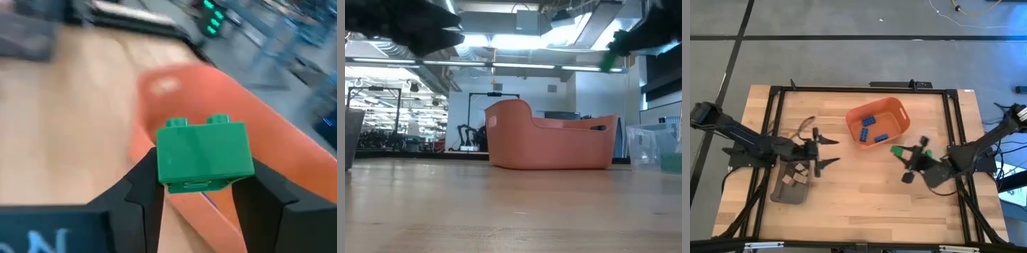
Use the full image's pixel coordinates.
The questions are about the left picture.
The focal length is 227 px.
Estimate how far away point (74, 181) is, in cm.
28.3
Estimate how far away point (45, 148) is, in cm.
30.0
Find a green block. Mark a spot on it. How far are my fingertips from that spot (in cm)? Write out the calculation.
Where the fingertips would meet: pixel (193, 163), depth ≈ 10.9 cm
Green block: pixel (206, 154), depth ≈ 7.7 cm
Ahead = object depth − fingertip depth = 7.7 − 10.9 = -3.2 cm
Right of the fingertips ≈ 0.1 cm
Down from the fingertips ≈ -0.8 cm
Total distance = √(ahead² + right² + down²) = √((-3.2)² + 0.1² + (-0.8)²) = 3.3 cm
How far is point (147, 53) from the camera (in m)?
0.625
